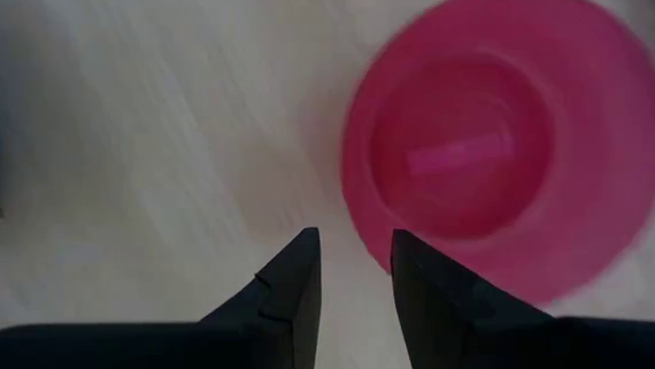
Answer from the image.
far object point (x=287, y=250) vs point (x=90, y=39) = Point (x=90, y=39)
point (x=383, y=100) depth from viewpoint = 7 in
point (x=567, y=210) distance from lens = 7 in
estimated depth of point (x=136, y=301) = 8 in
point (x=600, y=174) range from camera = 6 in
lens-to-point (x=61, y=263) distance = 7 in
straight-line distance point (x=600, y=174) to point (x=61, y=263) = 10 in
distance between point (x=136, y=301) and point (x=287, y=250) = 6 in
